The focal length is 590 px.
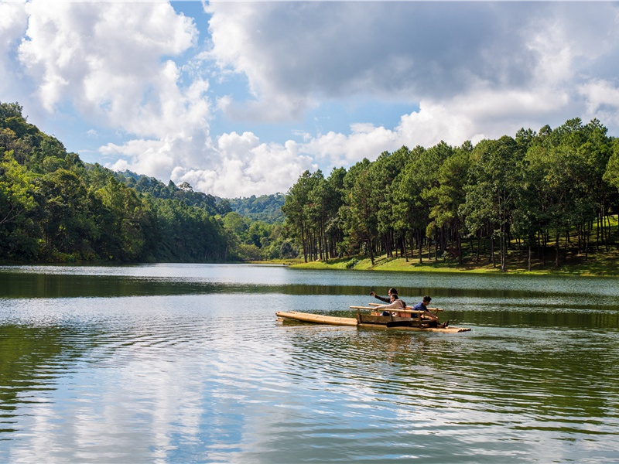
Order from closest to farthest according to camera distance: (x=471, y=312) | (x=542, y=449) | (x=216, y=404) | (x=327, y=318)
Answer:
(x=542, y=449), (x=216, y=404), (x=327, y=318), (x=471, y=312)

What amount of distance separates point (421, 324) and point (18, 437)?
74.7ft

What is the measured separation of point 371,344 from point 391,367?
577 centimetres

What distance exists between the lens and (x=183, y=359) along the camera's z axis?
72.7 feet

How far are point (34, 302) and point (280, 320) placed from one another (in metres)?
19.4

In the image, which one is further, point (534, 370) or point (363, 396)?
point (534, 370)

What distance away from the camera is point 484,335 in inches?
1173

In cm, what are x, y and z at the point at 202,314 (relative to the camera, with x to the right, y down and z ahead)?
(-704, 541, 3847)

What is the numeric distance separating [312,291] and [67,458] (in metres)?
52.7

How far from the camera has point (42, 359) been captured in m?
21.7

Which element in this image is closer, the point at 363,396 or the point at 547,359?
the point at 363,396

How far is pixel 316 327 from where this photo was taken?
3312cm

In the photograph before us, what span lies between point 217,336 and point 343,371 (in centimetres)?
1013

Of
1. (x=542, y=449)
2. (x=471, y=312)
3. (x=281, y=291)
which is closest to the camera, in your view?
(x=542, y=449)

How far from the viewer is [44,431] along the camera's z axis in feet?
42.8

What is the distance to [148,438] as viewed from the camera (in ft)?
42.0

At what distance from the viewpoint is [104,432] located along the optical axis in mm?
13117

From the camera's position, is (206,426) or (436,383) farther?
(436,383)

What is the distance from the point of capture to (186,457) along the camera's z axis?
1162 cm

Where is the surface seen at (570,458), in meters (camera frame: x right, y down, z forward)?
(5.23, 4.55, 11.72)

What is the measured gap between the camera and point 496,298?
178ft

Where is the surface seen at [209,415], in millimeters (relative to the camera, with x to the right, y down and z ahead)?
(-2488, 4564, 14539)

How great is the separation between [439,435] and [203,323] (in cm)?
2226
